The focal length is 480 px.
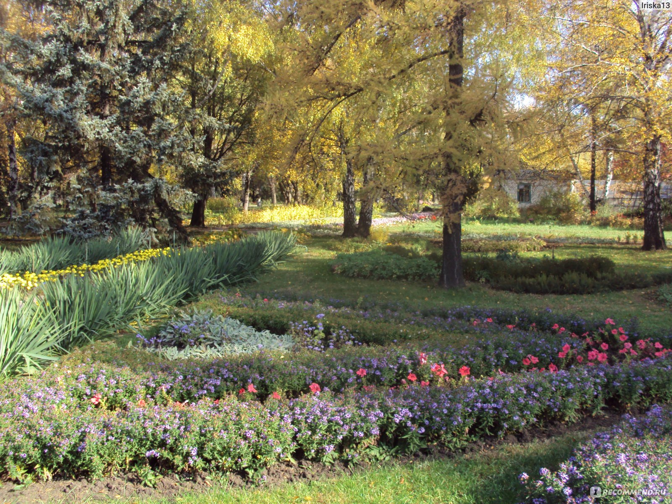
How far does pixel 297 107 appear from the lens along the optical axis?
30.2ft

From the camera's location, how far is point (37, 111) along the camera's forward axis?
504 inches

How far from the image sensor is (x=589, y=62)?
13391 mm

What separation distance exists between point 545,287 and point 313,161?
18.1 ft

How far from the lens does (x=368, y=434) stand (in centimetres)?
324

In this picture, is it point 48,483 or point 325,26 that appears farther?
point 325,26

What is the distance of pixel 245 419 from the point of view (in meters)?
3.13

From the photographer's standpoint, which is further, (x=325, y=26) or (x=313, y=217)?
(x=313, y=217)

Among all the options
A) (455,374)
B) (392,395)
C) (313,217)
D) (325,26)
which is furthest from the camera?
(313,217)

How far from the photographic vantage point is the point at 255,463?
10.1ft

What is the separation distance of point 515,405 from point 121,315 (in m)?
4.54

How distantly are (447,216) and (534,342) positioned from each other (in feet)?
11.6

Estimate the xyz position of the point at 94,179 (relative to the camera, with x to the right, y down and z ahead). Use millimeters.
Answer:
(-7051, -2117, 13945)

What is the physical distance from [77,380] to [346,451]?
225 centimetres

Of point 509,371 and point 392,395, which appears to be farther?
point 509,371

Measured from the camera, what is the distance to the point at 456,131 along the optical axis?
23.8ft

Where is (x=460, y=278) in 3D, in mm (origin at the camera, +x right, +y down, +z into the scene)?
(2291, 483, 8781)

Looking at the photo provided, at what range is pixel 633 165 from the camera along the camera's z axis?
609 inches

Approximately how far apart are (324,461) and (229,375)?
4.02ft

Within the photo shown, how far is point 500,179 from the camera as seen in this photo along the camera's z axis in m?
7.48

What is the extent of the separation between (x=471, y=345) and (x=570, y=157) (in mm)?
12121

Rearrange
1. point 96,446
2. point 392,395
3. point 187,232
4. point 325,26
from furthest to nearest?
point 187,232 → point 325,26 → point 392,395 → point 96,446

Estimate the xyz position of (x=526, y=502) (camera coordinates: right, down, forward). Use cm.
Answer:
(99, 131, 249)
